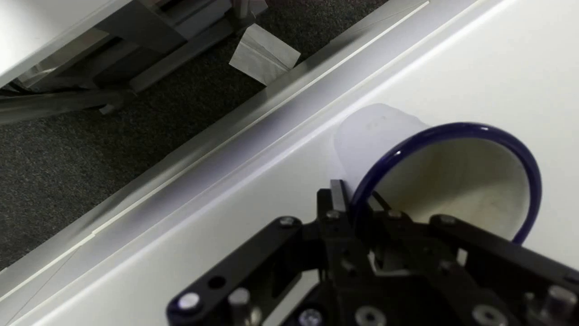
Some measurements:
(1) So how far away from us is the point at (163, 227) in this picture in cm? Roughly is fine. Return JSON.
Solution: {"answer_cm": 23}
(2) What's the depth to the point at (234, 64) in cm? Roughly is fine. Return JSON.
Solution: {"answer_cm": 104}
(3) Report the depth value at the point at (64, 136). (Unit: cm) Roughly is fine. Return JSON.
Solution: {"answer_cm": 103}
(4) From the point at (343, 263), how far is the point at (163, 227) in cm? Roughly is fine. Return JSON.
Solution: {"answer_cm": 18}
